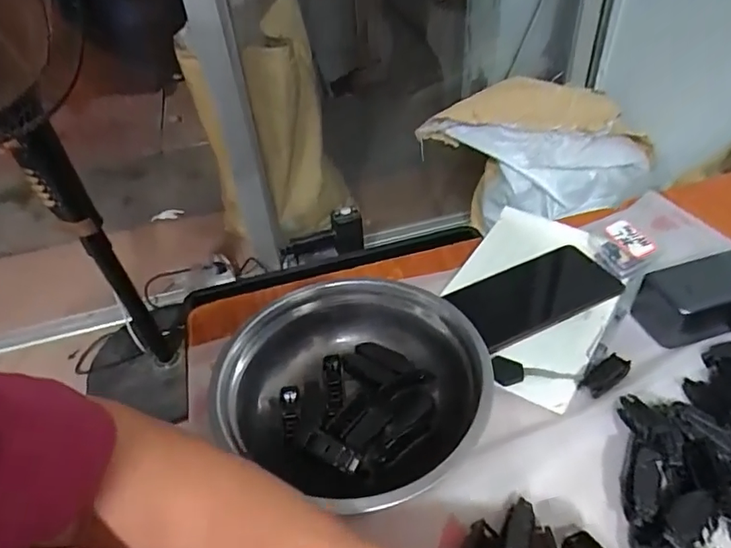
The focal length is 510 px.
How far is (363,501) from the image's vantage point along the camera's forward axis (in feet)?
1.029

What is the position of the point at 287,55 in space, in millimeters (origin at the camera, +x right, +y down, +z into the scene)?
(-168, -474, 1116)

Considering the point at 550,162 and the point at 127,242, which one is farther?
the point at 127,242

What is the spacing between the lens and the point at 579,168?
3.412 ft

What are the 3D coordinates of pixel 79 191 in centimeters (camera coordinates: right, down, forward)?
(-46.2, -13.3, 83.1)

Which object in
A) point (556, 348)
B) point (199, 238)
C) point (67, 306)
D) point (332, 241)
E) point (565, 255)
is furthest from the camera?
point (67, 306)

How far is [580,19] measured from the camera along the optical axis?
1.090 metres

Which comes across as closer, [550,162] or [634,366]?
[634,366]

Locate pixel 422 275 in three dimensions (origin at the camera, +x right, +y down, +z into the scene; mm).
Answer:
(58, 2, 524)

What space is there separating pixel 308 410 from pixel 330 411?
18mm

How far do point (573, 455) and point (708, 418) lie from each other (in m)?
0.103

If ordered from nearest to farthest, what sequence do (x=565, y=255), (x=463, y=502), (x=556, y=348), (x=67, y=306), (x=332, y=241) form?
(x=463, y=502)
(x=556, y=348)
(x=565, y=255)
(x=332, y=241)
(x=67, y=306)

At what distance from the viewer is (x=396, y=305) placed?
44.6 cm

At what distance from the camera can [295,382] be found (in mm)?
434

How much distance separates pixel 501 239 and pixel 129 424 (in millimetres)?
392

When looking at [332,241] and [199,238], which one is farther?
[199,238]

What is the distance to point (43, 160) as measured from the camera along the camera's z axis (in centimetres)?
76.5

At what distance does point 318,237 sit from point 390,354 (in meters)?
0.792

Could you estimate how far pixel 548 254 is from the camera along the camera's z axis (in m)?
0.522

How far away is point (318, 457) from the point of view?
37.1 cm

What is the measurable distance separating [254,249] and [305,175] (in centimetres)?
30.4

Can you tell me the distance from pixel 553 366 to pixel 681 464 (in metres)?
0.114

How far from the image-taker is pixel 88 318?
1287 millimetres
